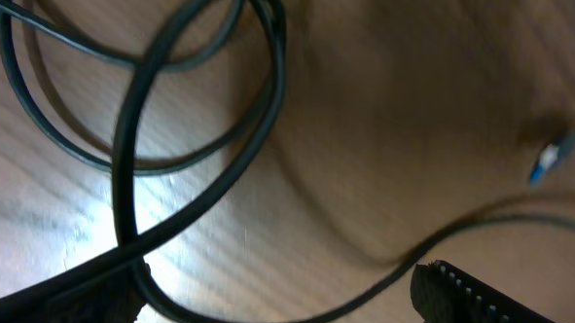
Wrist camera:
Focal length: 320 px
Distance of the point at [37, 277] relative to the point at [197, 134] (cm)? Digits only. Answer: 10.4
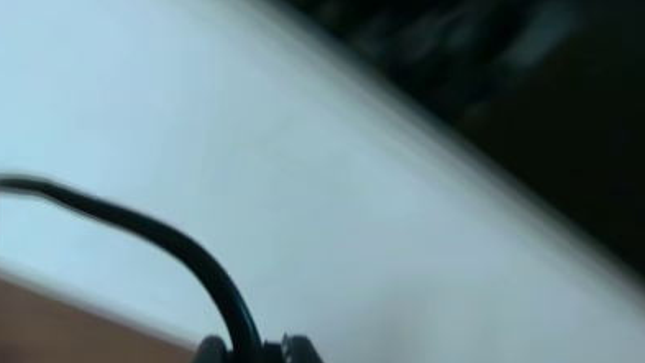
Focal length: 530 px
Distance of the point at [160, 22] relative to the point at [593, 261] (cm)? Digits only. Answer: 58.4
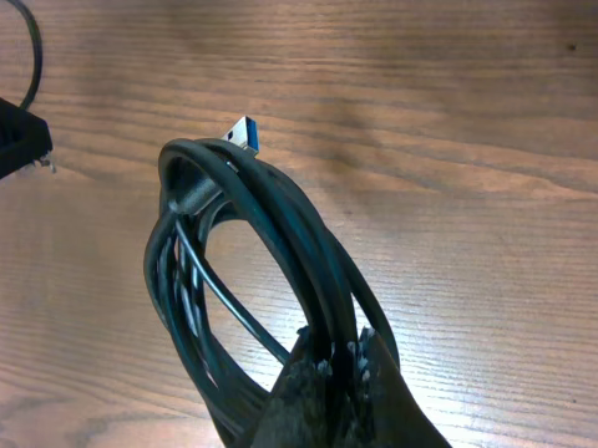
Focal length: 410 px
Distance of the point at [552, 157] relative to the point at [46, 405] (cm)? Digits only. Answer: 43.3
